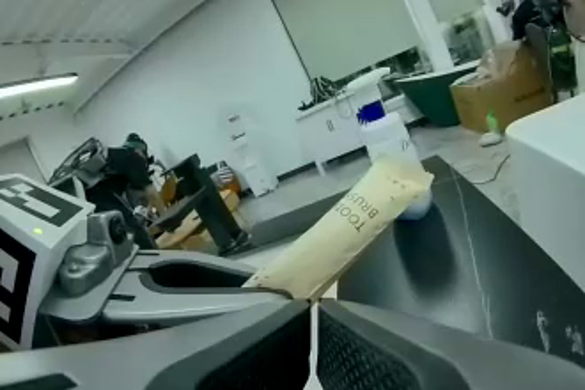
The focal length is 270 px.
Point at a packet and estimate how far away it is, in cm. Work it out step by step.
Pixel: (348, 220)
Edges: (322, 215), (358, 254)
Span in the image = √((358 − 322)² + (254 − 215)²) = 53 px
True span ≈ 3.4 cm
Depth = focal length × true span ÷ span in the image = 270 × 3.4 ÷ 53 = 17.3 cm
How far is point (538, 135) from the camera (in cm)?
66.7
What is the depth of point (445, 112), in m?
2.699
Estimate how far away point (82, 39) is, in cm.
250.7
